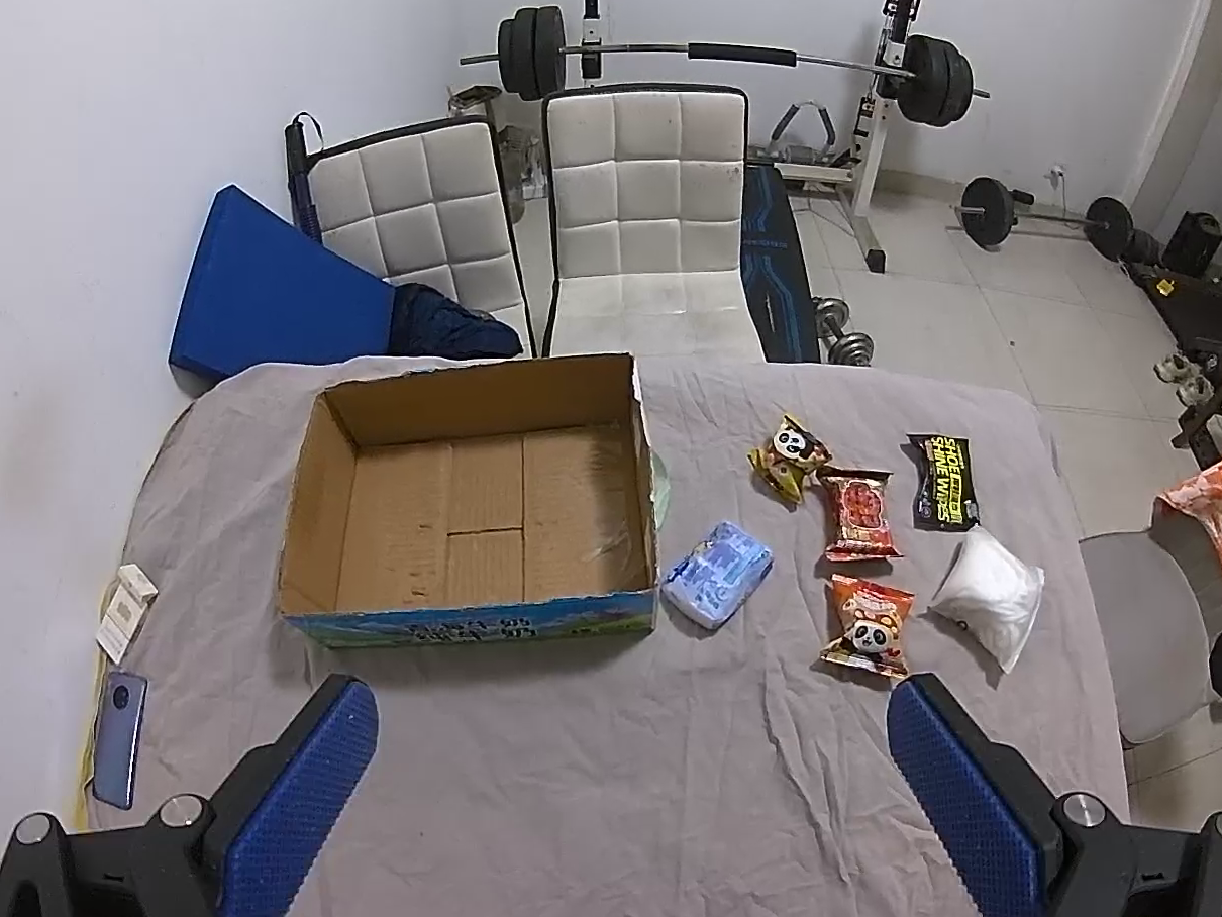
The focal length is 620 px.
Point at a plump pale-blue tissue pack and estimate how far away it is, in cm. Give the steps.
Position in the image: (719, 574)
Opposite edges: (683, 614), (752, 535)
Apparent span = √((752 − 683)² + (614 − 535)²) = 105 px
Actual span ≈ 9.9 cm
Distance from the camera = focal length × actual span / apparent span = 620 × 9.9 / 105 = 58.5 cm
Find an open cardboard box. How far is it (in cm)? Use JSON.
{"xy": [477, 508], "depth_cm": 63.5}
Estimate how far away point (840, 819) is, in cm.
46.7
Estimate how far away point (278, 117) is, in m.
0.823
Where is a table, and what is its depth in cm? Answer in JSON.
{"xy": [588, 781], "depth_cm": 49.2}
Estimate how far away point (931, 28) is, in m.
1.566
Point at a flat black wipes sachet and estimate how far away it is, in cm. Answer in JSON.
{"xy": [946, 483], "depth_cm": 63.5}
